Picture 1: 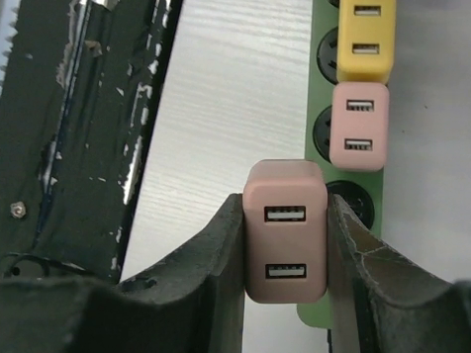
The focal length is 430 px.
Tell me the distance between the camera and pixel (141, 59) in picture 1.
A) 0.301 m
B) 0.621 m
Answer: A)
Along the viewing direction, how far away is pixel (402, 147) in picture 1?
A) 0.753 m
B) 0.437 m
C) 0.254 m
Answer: C)
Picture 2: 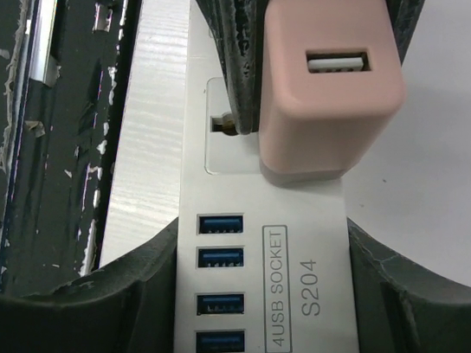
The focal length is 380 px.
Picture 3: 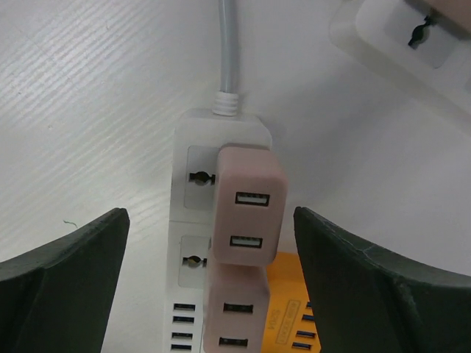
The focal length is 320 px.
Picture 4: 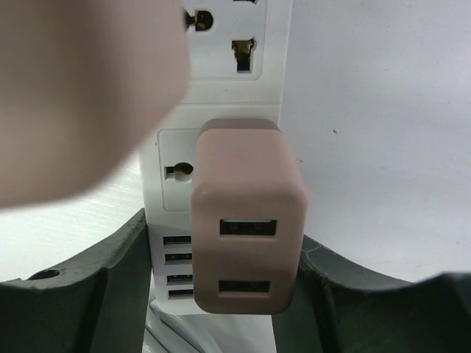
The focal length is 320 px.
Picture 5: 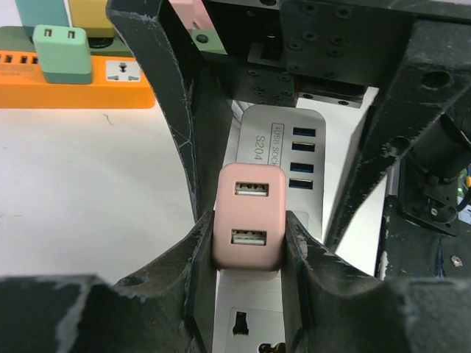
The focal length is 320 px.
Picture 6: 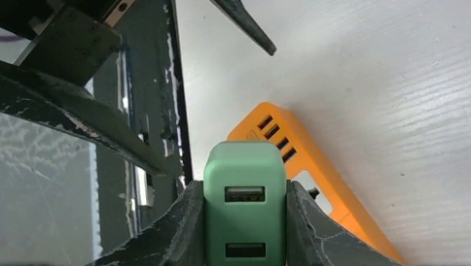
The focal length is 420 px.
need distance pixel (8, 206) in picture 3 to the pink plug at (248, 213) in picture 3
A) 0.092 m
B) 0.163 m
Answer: B)
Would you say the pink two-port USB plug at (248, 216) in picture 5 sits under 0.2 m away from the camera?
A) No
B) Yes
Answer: B)
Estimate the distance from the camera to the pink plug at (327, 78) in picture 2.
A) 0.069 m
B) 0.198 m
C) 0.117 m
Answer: A)
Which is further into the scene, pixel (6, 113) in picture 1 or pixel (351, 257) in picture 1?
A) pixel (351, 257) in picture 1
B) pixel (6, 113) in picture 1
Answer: B)
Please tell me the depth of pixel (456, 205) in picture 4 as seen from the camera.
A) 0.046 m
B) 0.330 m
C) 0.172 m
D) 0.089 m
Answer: C)
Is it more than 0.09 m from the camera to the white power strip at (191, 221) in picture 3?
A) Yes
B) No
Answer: A)
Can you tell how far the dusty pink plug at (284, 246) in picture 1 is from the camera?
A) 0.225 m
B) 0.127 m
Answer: B)
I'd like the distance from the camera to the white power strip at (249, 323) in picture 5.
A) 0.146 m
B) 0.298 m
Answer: A)
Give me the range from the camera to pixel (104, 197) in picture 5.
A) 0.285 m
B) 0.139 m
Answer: A)
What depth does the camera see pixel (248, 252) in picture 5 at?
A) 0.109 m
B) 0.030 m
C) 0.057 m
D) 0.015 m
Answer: A)
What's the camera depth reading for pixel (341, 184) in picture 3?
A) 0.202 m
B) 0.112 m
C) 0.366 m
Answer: A)
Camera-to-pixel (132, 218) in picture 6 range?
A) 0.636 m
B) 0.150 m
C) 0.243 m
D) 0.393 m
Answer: D)
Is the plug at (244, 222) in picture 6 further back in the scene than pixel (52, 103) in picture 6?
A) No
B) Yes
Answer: A)
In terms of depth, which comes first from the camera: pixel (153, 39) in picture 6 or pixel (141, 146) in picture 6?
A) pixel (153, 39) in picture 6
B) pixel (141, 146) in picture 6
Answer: B)
